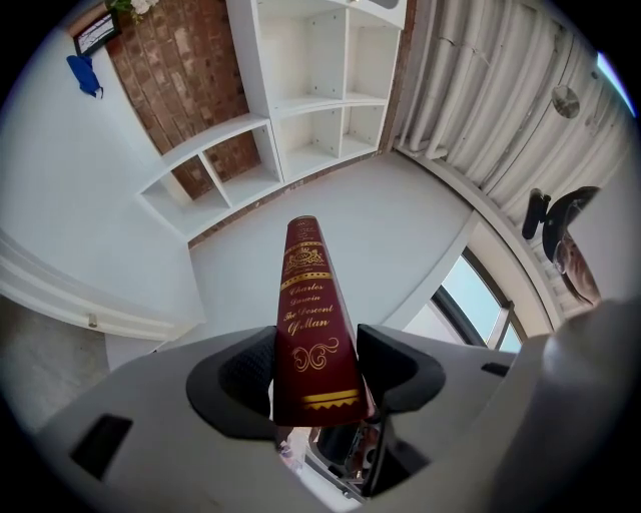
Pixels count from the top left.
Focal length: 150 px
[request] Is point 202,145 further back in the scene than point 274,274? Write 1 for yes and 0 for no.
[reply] 0
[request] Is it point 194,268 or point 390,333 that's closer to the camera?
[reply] point 390,333
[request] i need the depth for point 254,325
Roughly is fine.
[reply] 0.68m
